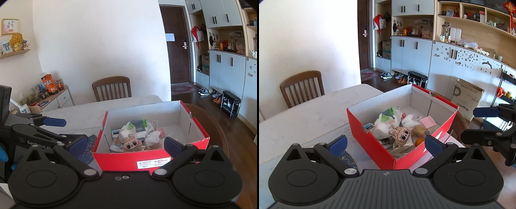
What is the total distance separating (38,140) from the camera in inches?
4.65

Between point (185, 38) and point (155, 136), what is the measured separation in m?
3.13

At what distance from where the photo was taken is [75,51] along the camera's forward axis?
1.21m

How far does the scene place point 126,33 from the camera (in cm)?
112.0

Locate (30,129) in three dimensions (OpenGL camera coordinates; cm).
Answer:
(-14.0, -2.9, -13.2)

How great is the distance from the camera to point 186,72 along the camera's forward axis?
282.4 centimetres

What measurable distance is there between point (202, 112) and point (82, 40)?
136.5 centimetres

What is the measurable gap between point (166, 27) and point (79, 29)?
219.6 cm

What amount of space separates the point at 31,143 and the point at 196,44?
10.731 feet

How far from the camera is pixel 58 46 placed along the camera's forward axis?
1159 millimetres

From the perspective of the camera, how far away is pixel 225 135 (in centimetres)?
115.9

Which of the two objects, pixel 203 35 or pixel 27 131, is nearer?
pixel 27 131

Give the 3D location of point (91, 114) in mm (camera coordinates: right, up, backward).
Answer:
(-202, -28, -675)

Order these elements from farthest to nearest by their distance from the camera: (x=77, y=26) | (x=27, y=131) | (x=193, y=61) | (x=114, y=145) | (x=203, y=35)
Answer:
(x=193, y=61) > (x=203, y=35) > (x=77, y=26) > (x=114, y=145) > (x=27, y=131)

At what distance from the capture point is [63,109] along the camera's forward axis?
2.710 ft

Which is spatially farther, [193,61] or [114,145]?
[193,61]

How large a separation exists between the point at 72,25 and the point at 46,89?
838 mm

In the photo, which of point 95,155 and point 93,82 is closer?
point 95,155

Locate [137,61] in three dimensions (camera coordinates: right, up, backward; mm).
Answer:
(124, 552, -1277)

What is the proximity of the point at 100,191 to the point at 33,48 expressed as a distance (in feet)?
5.95

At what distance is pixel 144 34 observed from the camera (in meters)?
1.12

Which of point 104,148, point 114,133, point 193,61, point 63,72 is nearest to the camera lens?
point 104,148

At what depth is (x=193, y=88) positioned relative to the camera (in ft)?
8.59
